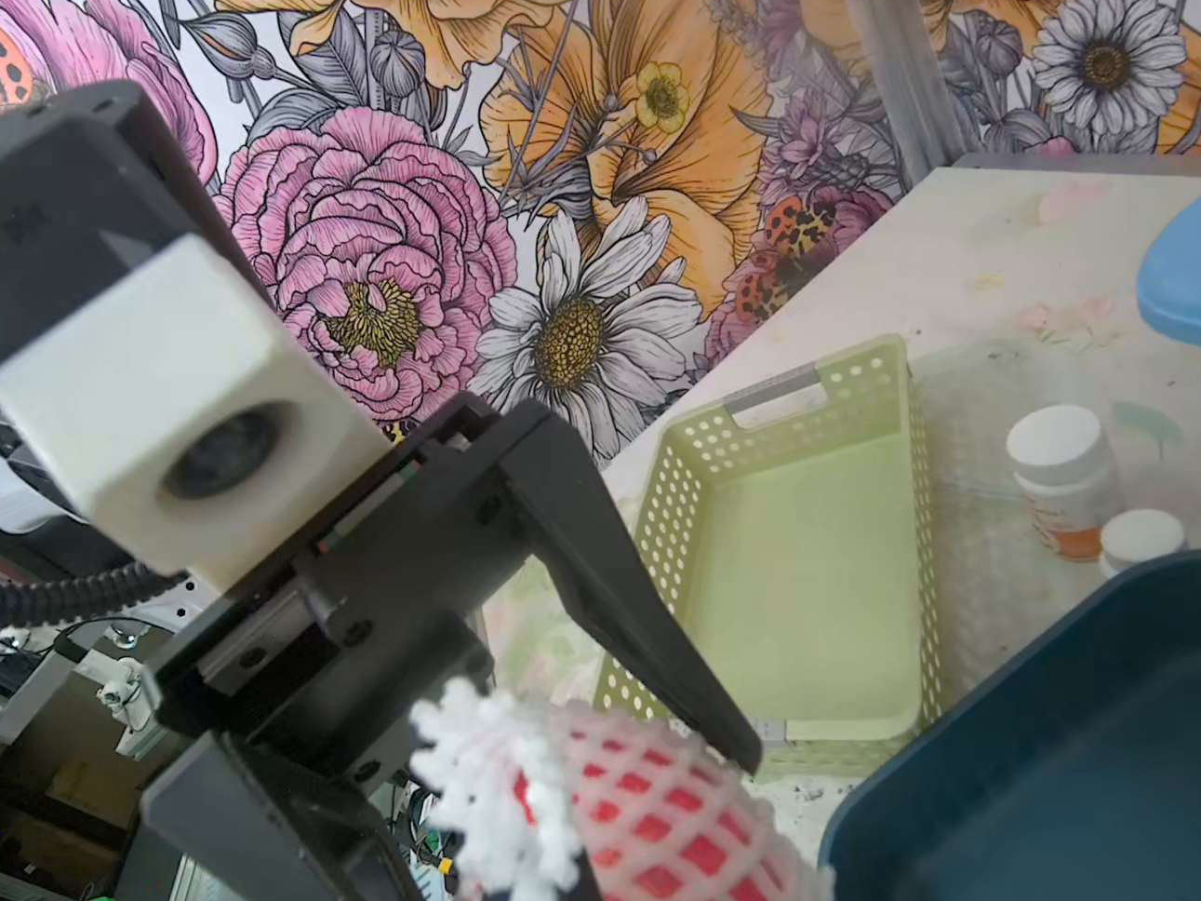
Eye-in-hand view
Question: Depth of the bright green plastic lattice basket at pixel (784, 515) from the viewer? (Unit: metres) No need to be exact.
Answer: 0.53m

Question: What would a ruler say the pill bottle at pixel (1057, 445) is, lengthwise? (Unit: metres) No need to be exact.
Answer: 0.09m

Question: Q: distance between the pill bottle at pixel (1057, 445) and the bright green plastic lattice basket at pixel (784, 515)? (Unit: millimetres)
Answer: 213mm

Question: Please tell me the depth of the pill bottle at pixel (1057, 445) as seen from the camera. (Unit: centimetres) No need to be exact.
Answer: 33cm

